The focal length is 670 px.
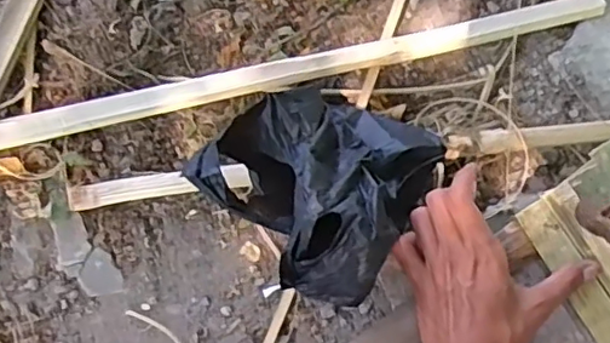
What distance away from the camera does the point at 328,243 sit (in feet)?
1.679

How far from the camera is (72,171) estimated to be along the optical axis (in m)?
0.665

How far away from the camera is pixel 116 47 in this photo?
671 mm

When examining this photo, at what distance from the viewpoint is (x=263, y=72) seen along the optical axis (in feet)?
2.209

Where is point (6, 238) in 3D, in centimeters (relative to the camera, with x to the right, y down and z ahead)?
(-28.3, 6.3, 64.7)

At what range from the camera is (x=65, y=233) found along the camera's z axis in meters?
0.650

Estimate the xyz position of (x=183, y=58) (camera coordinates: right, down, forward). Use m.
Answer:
(-0.125, -0.116, 0.702)

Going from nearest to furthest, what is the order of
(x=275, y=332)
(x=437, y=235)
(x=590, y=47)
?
(x=437, y=235) < (x=275, y=332) < (x=590, y=47)

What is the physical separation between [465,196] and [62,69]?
40.6 cm

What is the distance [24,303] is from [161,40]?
11.30 inches

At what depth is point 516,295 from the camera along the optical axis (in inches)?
20.24

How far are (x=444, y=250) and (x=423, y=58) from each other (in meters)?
0.251

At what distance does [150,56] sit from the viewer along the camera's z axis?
0.687 m

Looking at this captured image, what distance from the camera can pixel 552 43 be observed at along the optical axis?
2.299 feet

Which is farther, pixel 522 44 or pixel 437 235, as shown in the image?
pixel 522 44

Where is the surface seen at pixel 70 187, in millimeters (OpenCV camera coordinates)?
(-224, 15, 652)

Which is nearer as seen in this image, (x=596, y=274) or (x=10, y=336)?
(x=596, y=274)

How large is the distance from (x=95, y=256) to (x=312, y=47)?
0.305 meters

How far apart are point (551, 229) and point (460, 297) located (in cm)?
10.7

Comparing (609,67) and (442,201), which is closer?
(442,201)

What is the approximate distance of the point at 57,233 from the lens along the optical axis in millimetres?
650

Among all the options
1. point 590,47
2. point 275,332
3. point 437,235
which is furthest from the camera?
point 590,47

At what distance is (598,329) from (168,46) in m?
0.481
